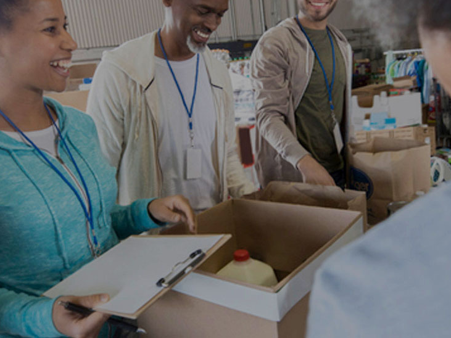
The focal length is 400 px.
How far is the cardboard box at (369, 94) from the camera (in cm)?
375.6
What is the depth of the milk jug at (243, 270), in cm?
90.1
